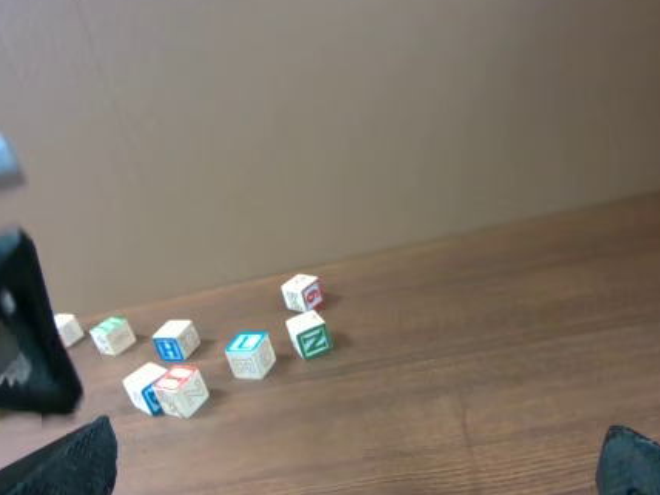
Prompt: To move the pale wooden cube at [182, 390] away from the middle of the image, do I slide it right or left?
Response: left

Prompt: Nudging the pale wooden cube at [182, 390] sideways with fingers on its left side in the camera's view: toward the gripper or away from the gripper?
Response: toward the gripper

